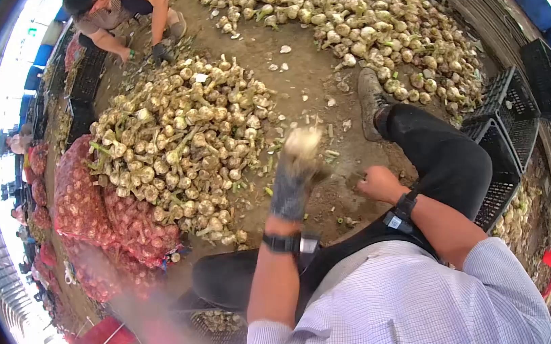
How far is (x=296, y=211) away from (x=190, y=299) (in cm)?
84.0

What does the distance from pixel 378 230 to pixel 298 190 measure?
22.2cm

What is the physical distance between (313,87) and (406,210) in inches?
21.86

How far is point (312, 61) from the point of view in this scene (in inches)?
28.07

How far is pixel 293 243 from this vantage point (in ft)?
1.114

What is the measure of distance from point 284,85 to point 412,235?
658mm

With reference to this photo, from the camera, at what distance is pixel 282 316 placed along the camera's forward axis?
318 millimetres

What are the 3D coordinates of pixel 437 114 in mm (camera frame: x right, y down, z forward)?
(611, -229, 596)

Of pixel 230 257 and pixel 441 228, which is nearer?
pixel 441 228

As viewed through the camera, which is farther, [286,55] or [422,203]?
[286,55]

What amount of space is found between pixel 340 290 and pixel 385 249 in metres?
0.131

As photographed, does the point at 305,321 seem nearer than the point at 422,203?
Yes

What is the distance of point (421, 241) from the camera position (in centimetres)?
33.1

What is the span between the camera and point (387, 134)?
1.877 ft

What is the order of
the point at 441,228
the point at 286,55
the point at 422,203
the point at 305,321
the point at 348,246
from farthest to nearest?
the point at 286,55
the point at 348,246
the point at 422,203
the point at 441,228
the point at 305,321

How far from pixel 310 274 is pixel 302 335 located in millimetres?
185

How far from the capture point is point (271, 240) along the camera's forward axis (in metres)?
0.342

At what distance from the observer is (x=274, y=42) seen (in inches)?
28.92

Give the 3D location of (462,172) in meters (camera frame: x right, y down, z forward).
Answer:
(0.395, -0.004, 0.308)

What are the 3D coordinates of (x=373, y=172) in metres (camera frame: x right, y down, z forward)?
(0.229, 0.000, 0.449)

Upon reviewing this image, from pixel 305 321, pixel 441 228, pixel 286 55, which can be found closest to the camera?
pixel 305 321

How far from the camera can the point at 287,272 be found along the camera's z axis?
0.334 metres

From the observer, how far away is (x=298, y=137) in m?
0.355
